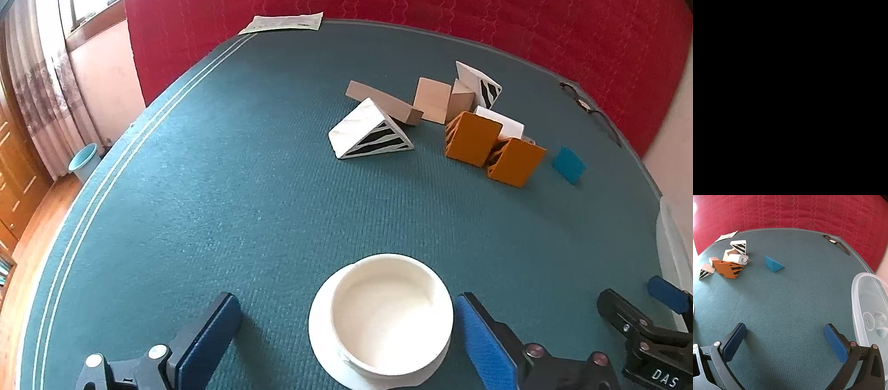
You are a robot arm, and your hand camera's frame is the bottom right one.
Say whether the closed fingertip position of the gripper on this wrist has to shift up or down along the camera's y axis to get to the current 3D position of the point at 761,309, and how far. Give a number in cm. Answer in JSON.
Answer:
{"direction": "up", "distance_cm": 1.8}

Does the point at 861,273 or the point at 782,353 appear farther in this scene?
the point at 861,273

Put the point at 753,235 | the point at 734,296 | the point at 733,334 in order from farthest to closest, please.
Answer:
1. the point at 753,235
2. the point at 734,296
3. the point at 733,334

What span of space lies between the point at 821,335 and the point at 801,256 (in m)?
0.189

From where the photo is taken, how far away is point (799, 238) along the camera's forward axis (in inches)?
12.34

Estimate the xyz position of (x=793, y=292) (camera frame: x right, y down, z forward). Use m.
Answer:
(0.004, -0.001, 0.150)

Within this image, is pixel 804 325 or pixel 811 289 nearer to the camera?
pixel 804 325

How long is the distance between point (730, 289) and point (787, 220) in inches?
19.50

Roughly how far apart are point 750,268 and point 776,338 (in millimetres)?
155

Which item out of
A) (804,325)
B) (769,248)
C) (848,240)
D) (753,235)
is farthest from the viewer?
(848,240)

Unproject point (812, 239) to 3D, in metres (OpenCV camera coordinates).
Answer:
(0.087, -0.207, 0.318)

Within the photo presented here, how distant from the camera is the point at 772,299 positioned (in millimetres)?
139

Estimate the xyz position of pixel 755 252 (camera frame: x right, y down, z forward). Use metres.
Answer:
(-0.097, -0.112, 0.231)

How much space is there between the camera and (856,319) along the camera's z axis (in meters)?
0.088

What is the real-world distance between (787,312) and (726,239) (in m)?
0.536

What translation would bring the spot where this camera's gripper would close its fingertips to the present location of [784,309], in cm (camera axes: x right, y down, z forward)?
(-0.2, -1.9, 0.3)

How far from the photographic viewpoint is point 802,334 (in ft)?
0.356

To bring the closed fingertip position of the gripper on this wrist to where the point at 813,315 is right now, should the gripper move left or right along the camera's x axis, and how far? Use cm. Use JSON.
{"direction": "right", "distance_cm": 3.9}

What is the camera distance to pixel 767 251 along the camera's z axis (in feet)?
0.775

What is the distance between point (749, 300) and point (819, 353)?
0.126 metres

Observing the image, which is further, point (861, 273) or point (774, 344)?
point (861, 273)

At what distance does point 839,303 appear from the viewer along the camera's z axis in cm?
14.2

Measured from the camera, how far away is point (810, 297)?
14.6cm

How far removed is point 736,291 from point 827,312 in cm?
15.5

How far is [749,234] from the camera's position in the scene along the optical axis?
368 mm

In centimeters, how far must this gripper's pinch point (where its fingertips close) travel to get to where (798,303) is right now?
3.4

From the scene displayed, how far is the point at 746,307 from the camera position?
0.417 feet
